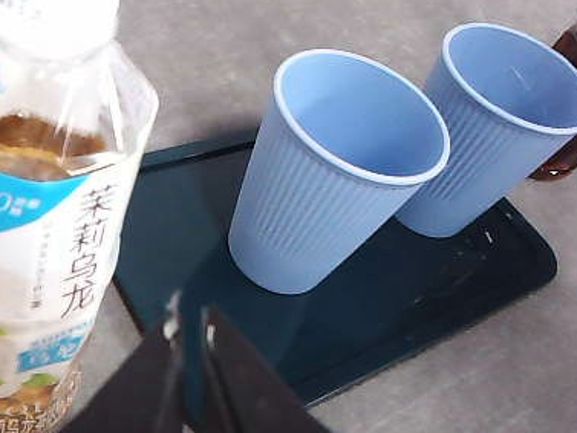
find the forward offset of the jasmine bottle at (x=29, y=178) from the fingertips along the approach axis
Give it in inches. 1.7 in
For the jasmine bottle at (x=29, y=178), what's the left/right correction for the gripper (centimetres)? left by 3.8 cm
